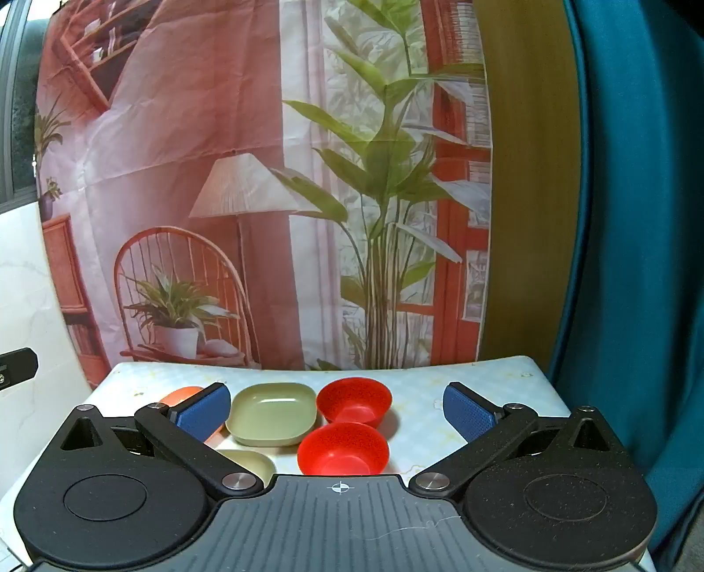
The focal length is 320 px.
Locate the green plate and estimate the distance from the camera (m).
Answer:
(273,412), 0.541 m

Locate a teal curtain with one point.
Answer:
(638,264)

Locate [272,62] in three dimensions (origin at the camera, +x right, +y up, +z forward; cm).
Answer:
(-12.4, 47.5, 49.9)

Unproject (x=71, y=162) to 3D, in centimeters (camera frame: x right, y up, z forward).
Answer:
(-72.8, 40.0, 61.6)

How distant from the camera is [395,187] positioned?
1.876 feet

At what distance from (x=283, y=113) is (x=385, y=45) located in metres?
0.239

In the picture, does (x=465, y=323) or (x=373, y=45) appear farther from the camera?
(x=465, y=323)

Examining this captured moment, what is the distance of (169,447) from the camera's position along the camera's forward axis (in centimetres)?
6.3

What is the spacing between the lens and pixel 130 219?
66.3 centimetres

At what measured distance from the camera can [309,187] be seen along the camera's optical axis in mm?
594

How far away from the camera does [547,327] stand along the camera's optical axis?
69.1 centimetres

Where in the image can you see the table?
[484, 379]

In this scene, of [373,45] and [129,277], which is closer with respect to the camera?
[373,45]

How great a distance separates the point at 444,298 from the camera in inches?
25.23

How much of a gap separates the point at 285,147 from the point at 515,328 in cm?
62.1

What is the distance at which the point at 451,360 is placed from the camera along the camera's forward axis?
68.4 centimetres

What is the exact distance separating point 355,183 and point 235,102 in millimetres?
295

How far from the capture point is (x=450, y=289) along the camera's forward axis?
63.2 centimetres

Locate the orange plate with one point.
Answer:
[181,396]

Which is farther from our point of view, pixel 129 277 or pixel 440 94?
pixel 129 277

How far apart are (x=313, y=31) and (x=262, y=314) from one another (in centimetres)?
61.3
